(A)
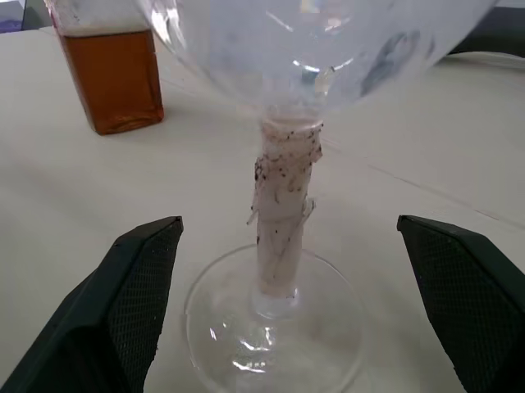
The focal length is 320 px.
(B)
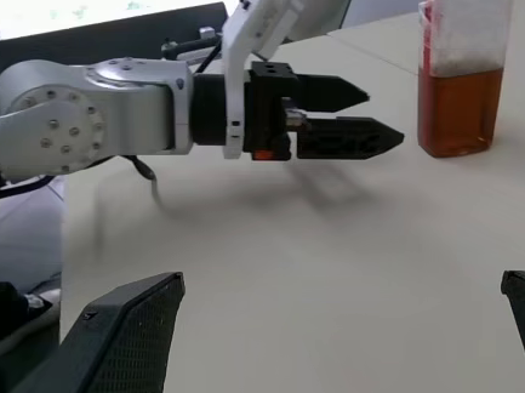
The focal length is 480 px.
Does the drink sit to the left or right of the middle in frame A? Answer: left
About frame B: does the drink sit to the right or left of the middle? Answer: right
